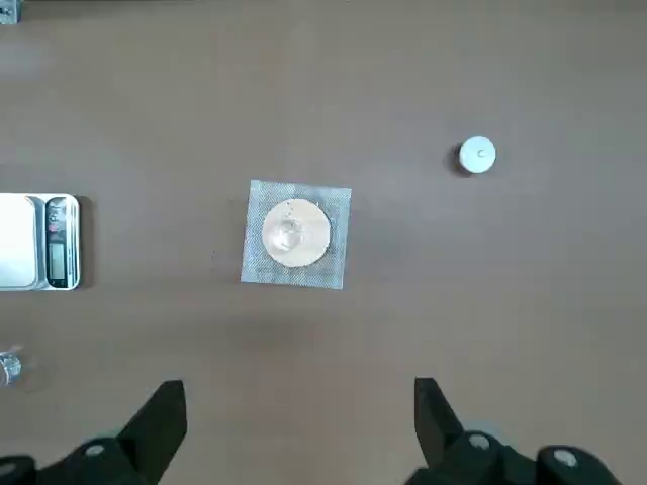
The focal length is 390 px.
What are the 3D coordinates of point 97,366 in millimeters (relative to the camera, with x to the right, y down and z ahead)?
(-364, 196, 622)

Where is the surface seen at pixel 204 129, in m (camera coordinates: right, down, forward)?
(-0.185, -0.176, 0.601)

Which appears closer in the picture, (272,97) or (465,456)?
(465,456)

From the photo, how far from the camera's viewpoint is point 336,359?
0.61 meters

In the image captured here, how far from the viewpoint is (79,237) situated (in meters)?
0.61

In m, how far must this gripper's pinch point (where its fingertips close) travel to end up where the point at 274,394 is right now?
0.50

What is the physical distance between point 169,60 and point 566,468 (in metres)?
0.68

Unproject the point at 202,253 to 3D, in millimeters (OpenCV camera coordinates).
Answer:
(-190, 14, 609)

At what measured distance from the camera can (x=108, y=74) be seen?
603 millimetres

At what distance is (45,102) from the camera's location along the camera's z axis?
60.7 cm

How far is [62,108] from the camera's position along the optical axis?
1.990 feet

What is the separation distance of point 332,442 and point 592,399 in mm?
408

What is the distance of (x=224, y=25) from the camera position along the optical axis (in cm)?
59.4

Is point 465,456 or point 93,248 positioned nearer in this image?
point 465,456

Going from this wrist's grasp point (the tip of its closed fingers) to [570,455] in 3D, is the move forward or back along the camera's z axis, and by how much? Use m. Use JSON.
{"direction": "back", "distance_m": 0.066}

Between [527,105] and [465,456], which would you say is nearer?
[465,456]

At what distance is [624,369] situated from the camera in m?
0.59

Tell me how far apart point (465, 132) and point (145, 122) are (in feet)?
1.61

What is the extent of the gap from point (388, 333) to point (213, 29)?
0.54 m

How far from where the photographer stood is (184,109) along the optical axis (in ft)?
1.97

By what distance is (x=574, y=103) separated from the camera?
581 mm

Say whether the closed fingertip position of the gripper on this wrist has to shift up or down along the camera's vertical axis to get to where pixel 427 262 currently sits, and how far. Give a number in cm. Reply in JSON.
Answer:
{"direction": "up", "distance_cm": 2.7}

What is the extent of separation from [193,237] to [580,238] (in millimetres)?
592

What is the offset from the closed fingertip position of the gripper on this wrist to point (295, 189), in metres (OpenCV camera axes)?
(-0.027, -0.122, 0.328)

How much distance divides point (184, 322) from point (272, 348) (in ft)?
0.47
